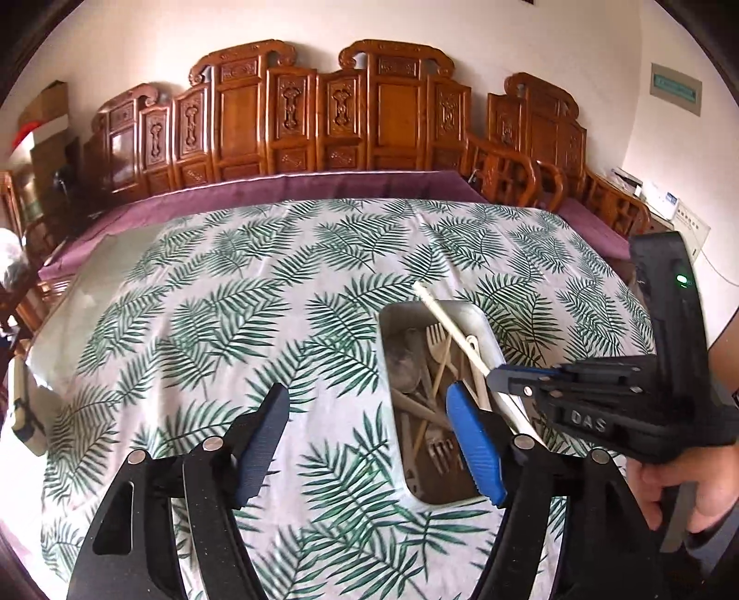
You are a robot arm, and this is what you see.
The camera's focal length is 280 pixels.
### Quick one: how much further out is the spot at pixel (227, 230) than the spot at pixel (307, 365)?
Depth difference is 20.7cm.

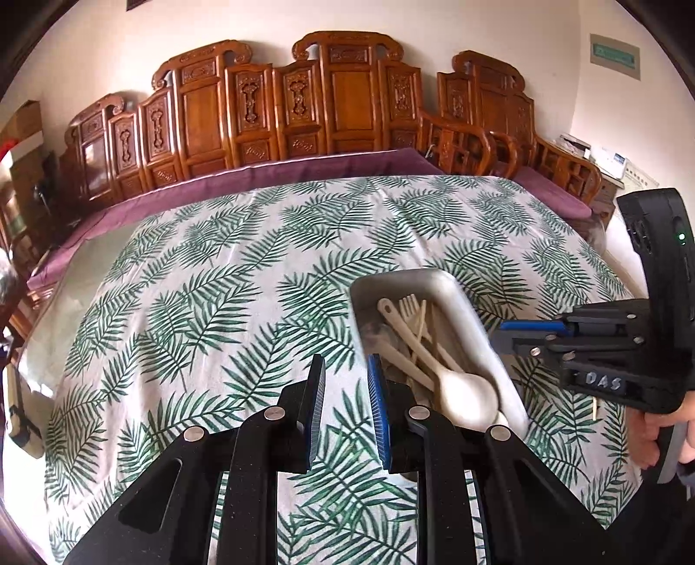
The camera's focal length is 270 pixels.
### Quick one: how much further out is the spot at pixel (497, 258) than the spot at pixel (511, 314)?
Depth difference is 8.3cm.

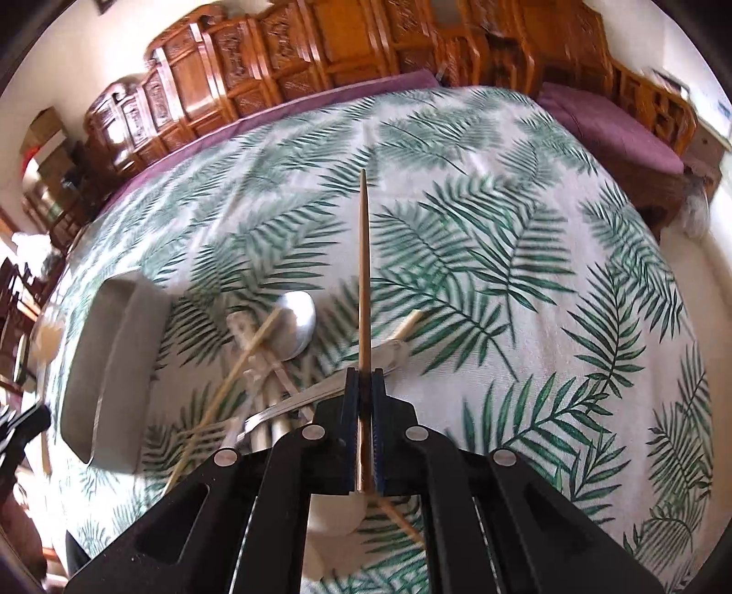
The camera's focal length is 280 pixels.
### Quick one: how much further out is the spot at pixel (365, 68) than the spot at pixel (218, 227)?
Depth difference is 48.3cm.

